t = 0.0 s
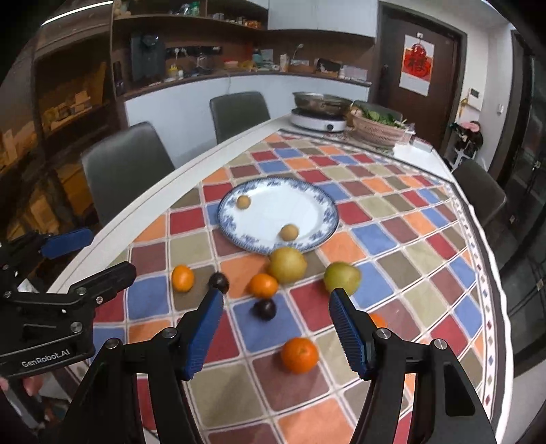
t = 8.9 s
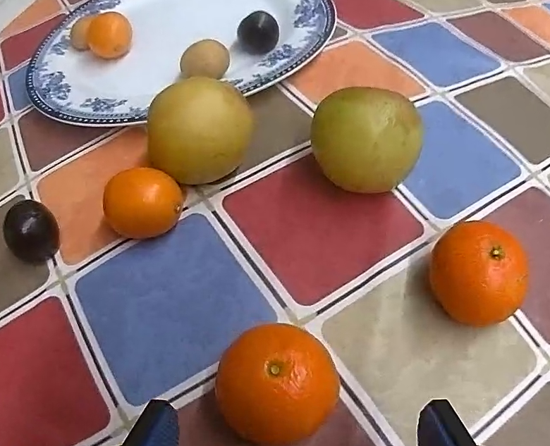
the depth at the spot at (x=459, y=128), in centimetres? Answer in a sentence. The spot at (x=459, y=128) sits about 22.5 cm away.
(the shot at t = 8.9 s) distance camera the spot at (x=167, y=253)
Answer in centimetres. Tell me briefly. About 18.6 cm.
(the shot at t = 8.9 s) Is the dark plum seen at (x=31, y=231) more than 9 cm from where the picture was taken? Yes
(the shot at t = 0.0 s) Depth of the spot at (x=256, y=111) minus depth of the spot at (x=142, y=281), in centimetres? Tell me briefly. Around 69.4 cm deeper.
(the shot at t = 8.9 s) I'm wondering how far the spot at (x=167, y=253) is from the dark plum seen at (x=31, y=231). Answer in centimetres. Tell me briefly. About 6.5 cm.
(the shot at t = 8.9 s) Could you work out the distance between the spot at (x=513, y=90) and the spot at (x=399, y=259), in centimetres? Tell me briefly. Close to 16.4 cm.
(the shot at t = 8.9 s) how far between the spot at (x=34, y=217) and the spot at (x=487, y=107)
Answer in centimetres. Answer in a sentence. It comes to 25.3 cm.
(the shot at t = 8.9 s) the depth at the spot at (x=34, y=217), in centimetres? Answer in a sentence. It's about 17.7 cm away.
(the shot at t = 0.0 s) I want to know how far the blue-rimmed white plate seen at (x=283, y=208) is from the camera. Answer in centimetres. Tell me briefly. Roughly 39.5 cm from the viewpoint.
